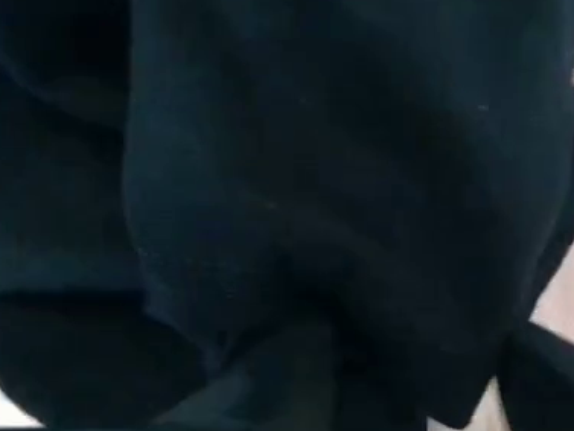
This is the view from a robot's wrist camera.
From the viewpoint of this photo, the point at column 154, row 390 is 12.8 cm away.
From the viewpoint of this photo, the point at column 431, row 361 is 9.5 cm away.
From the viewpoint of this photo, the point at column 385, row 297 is 9.1 cm away.
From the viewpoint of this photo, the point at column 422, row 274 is 8.7 cm away.
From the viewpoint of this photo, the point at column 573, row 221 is 12.7 cm away.
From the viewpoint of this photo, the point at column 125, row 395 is 12.9 cm away.
